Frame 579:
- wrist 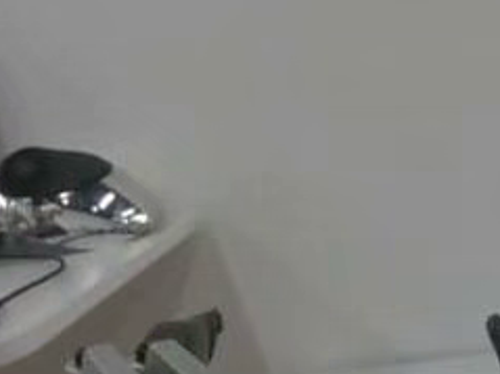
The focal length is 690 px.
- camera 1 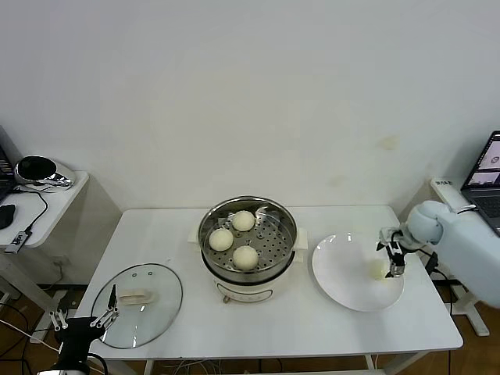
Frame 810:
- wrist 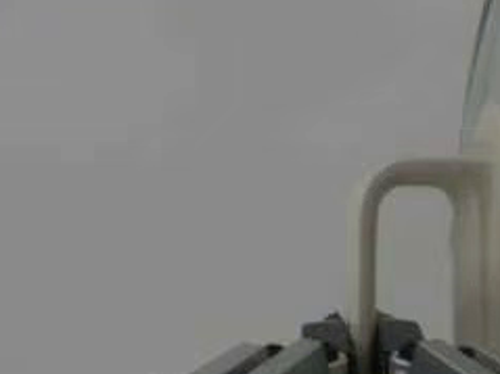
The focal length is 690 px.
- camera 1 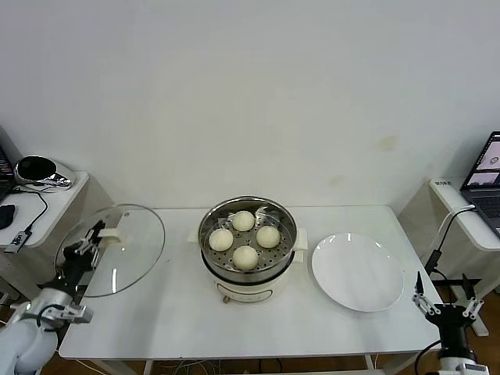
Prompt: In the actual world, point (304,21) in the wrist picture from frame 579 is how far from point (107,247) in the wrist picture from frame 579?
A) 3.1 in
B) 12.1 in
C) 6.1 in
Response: B

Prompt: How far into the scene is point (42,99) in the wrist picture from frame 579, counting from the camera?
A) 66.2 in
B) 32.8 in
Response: B

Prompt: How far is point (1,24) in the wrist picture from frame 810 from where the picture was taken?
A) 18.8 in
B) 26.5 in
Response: B

